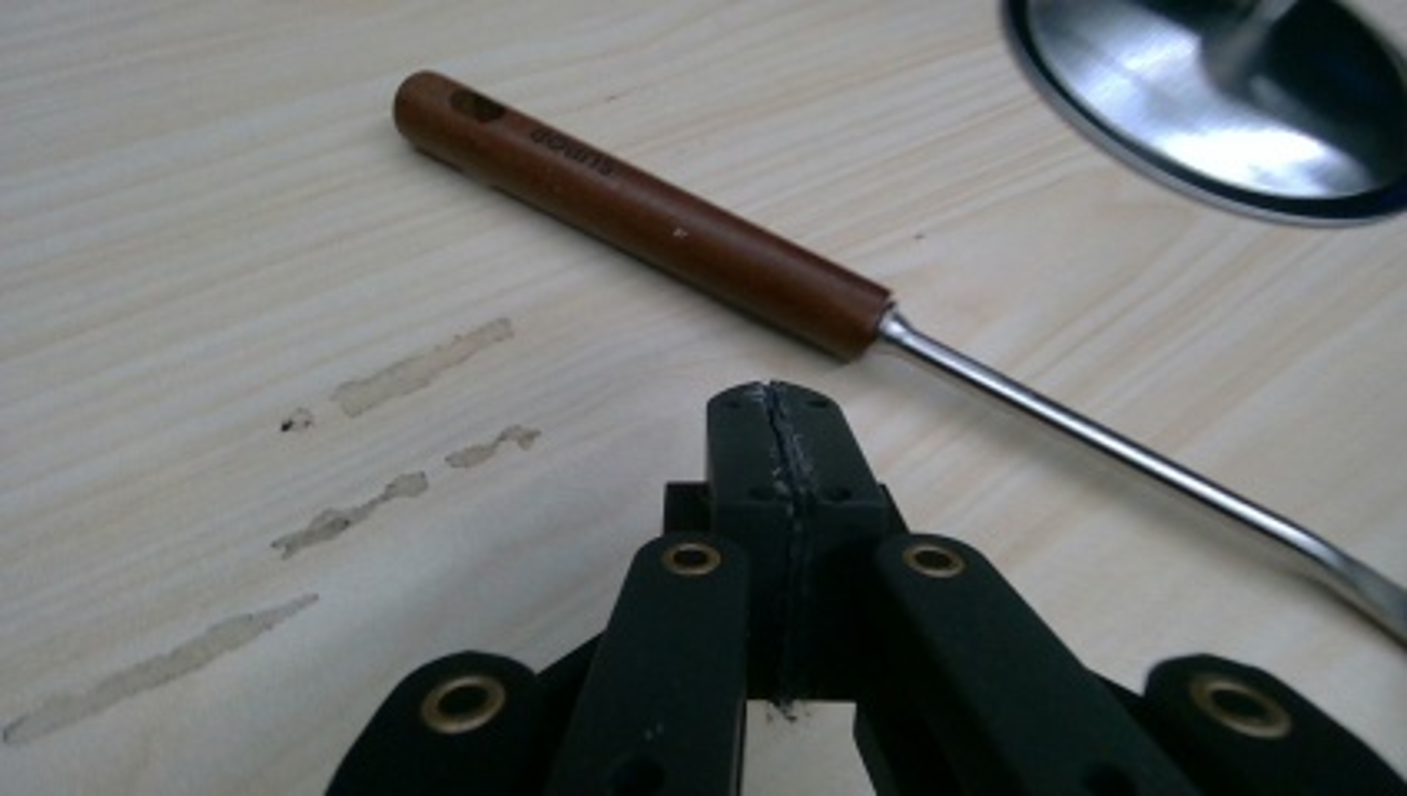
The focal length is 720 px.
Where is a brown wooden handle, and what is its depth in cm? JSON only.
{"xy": [618, 203], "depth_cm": 16.2}
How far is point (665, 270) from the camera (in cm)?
17.1
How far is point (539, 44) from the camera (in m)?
0.204
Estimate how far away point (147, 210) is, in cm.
16.3
